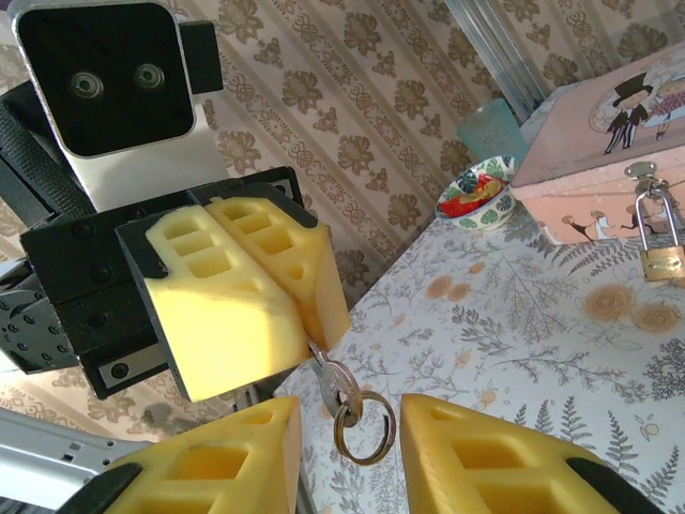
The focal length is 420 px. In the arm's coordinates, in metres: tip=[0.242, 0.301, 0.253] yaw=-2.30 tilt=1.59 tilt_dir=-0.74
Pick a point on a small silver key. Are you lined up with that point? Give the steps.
Small silver key: pixel (340, 383)
Where the gripper would land if lowered vertically: (350, 416)
Gap right in the image ≈ 0.004 m
Gap up in the image ≈ 0.000 m
Image right, in the arm's axes = (cos(yaw), sin(yaw)) = (cos(-2.30), sin(-2.30)) = (-0.666, -0.746)
Image up, in the arm's axes = (-sin(yaw), cos(yaw)) = (0.746, -0.666)
Move = gap right · image right + gap up · image up = 0.004 · (-0.666, -0.746) + 0.000 · (0.746, -0.666) = (-0.003, -0.003) m
Target = tip + move = (0.242, 0.301) + (-0.003, -0.003) = (0.239, 0.298) m
Distance to move = √((-0.003)² + (-0.003)²) = 0.004 m
Lined up (within 0.02 m)? 0.004 < 0.02, so yes
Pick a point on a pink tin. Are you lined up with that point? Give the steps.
Pink tin: pixel (599, 161)
Where the gripper would land if lowered vertically: (350, 416)
Gap right in the image ≈ 0.168 m
Gap up in the image ≈ 0.286 m
Image right, in the arm's axes = (cos(yaw), sin(yaw)) = (cos(-2.30), sin(-2.30)) = (-0.666, -0.746)
Image up, in the arm's axes = (-sin(yaw), cos(yaw)) = (0.746, -0.666)
Move = gap right · image right + gap up · image up = 0.168 · (-0.666, -0.746) + 0.286 · (0.746, -0.666) = (0.101, -0.316) m
Target = tip + move = (0.242, 0.301) + (0.101, -0.316) = (0.343, -0.015) m
Distance to move = √(0.101² + (-0.316)²) = 0.332 m
Lined up (within 0.02 m)? 0.332 ≥ 0.02, so no
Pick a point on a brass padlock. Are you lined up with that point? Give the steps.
Brass padlock: pixel (664, 257)
Where the gripper would land if lowered vertically: (350, 416)
Gap right in the image ≈ 0.150 m
Gap up in the image ≈ 0.221 m
Image right, in the arm's axes = (cos(yaw), sin(yaw)) = (cos(-2.30), sin(-2.30)) = (-0.666, -0.746)
Image up, in the arm's axes = (-sin(yaw), cos(yaw)) = (0.746, -0.666)
Move = gap right · image right + gap up · image up = 0.150 · (-0.666, -0.746) + 0.221 · (0.746, -0.666) = (0.065, -0.259) m
Target = tip + move = (0.242, 0.301) + (0.065, -0.259) = (0.307, 0.042) m
Distance to move = √(0.065² + (-0.259)²) = 0.267 m
Lined up (within 0.02 m)? 0.267 ≥ 0.02, so no
